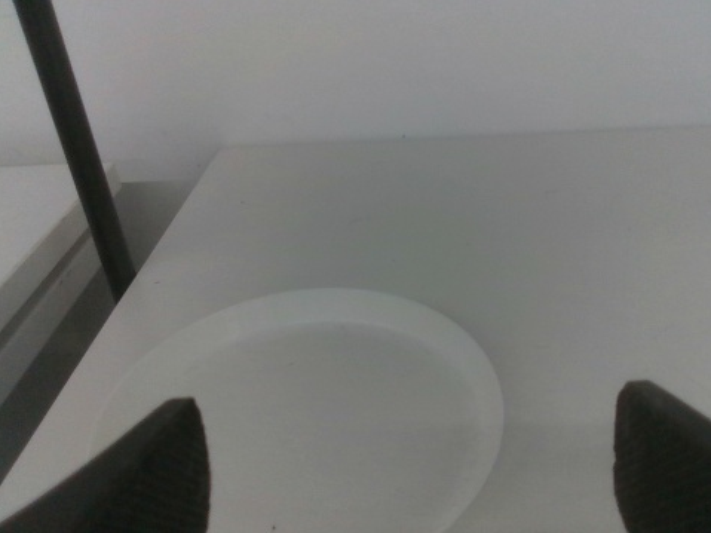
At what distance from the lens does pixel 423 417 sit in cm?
32.3

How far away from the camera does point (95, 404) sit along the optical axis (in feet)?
1.175

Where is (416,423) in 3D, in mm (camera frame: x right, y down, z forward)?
(29, 75, 320)

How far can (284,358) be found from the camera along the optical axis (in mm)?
373

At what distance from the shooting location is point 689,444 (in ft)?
0.296

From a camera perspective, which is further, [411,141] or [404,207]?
[411,141]

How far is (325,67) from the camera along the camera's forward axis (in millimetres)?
599

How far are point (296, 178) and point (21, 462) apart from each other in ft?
1.064

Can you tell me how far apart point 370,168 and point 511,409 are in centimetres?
31.3

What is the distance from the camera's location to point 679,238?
44.4 cm

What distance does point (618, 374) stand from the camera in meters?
0.337

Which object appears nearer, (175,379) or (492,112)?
(175,379)

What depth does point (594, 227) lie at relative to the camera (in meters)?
0.465

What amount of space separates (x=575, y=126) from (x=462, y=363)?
1.133ft

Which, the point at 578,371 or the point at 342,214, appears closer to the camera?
the point at 578,371

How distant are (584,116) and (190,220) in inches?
14.01

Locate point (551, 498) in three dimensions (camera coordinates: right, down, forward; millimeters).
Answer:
(82, 97, 278)

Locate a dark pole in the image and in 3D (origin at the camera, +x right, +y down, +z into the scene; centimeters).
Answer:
[76, 147], at (-16.6, -7.1, 41.4)
